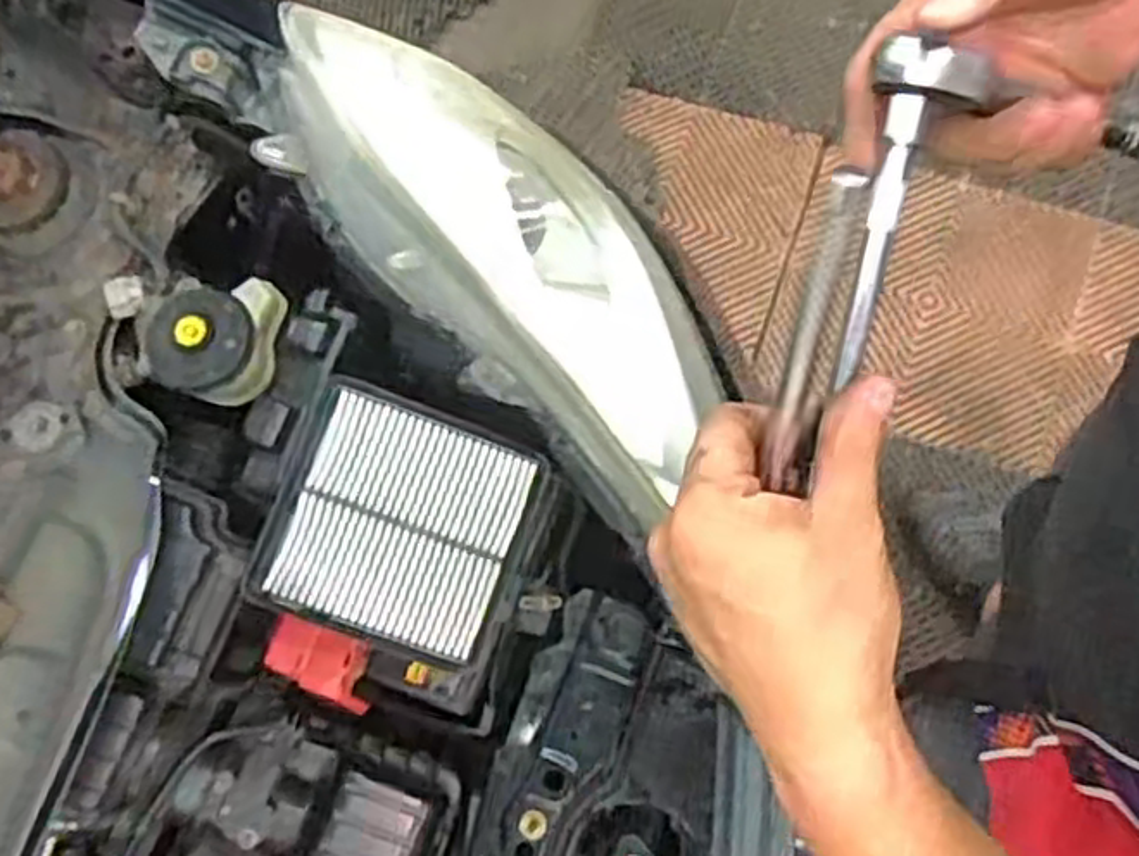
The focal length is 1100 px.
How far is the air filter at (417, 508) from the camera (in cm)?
75.6
